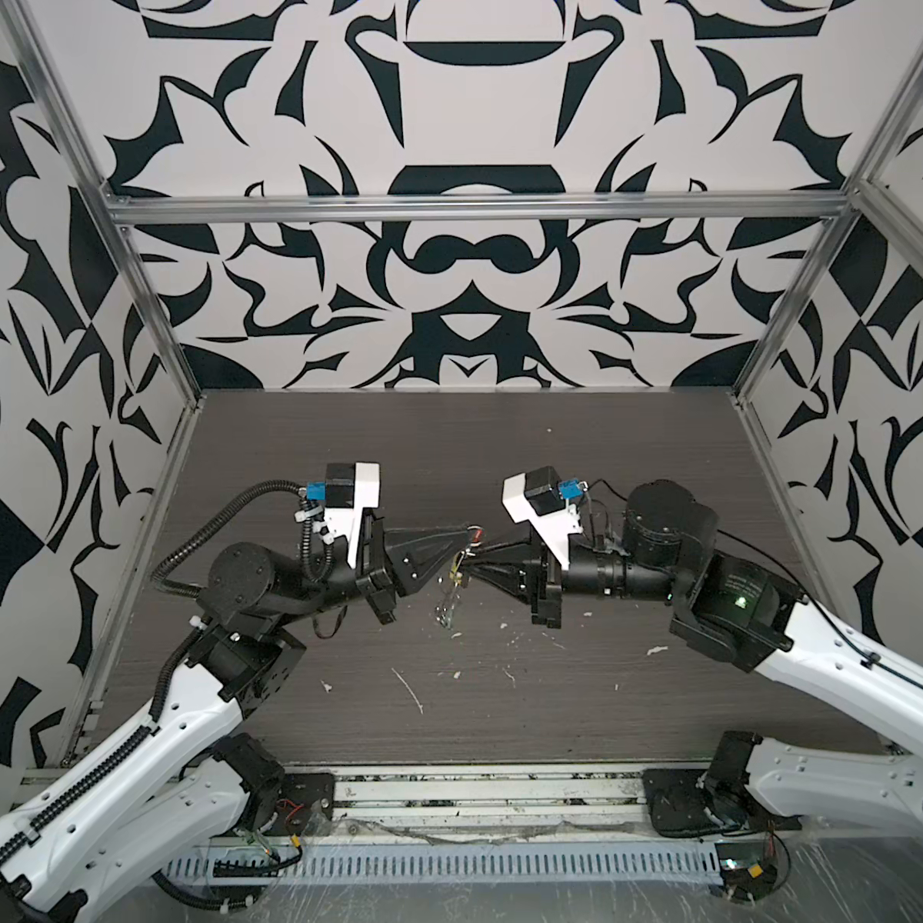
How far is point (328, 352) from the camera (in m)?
1.200
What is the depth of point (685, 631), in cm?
49.5
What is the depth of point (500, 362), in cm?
123.5
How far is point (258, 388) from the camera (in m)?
1.271
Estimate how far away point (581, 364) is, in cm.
123.1
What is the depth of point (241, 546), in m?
0.487
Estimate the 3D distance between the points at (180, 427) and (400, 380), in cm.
47.8
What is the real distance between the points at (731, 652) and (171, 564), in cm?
43.5
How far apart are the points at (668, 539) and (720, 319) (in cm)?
85.0
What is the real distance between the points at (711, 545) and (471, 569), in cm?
21.5
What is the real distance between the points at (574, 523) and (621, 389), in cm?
82.6
